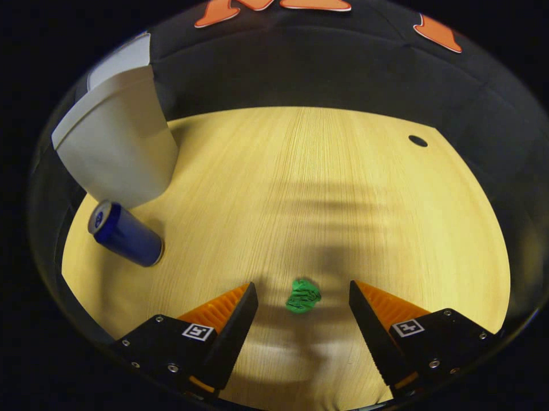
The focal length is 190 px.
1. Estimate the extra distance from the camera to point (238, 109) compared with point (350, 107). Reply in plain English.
0.065 meters farther.
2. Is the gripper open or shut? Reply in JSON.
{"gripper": "open"}
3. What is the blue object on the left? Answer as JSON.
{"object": "can"}
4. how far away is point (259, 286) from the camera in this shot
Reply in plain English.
I'd say 0.172 meters.
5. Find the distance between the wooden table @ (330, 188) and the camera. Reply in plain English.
Approximately 0.243 meters.
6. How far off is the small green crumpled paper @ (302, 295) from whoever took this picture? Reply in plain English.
Estimated at 0.152 meters.
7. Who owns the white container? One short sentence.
The photo doesn't show who owns the white container, so I can't tell.
